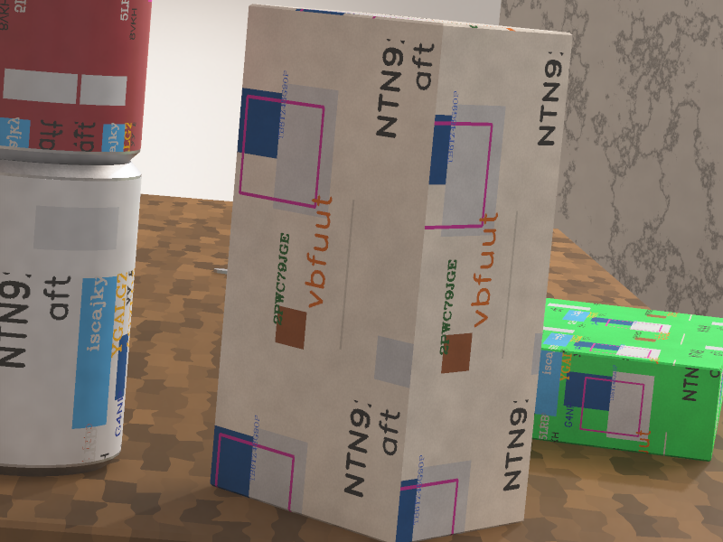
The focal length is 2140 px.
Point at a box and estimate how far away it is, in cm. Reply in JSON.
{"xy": [389, 268], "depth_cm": 69.6}
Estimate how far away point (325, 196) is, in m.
0.715
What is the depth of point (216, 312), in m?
1.153
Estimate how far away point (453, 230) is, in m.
0.695
